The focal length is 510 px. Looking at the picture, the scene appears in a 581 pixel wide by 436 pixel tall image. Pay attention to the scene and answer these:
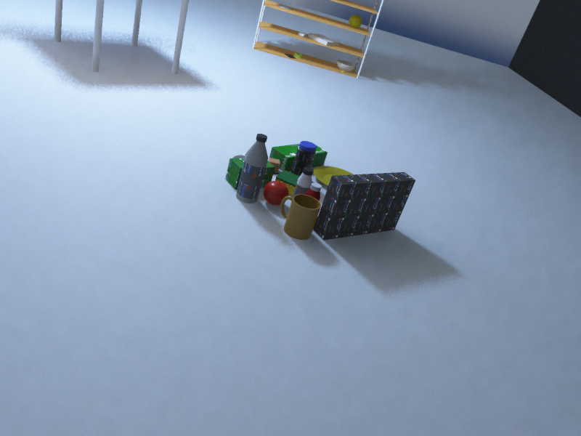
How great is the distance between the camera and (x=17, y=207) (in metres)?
1.188

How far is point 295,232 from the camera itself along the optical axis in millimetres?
1386

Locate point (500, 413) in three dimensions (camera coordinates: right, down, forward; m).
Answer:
(0.423, 0.393, 1.028)

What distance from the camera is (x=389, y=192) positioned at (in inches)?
57.97

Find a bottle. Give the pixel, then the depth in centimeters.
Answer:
[253,171], 144.2 centimeters

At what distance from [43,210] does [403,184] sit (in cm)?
95.7

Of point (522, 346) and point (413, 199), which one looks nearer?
point (522, 346)

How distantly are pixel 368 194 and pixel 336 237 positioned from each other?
0.502 feet

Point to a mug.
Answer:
(301, 216)

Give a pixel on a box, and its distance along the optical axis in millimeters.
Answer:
(362, 204), 1434 millimeters

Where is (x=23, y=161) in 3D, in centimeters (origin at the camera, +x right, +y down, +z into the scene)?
(-71.3, -15.0, 136.5)

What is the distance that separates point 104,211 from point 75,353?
1.534 ft

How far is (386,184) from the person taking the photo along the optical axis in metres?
1.444

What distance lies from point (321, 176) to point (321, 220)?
15.03 inches

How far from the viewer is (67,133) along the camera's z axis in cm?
157.1

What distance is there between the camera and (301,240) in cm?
139.3

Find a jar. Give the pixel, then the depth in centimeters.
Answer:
(303,157), 164.0 centimeters

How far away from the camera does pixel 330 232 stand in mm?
1424

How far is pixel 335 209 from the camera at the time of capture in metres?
1.381

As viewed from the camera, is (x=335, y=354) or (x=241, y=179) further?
(x=241, y=179)
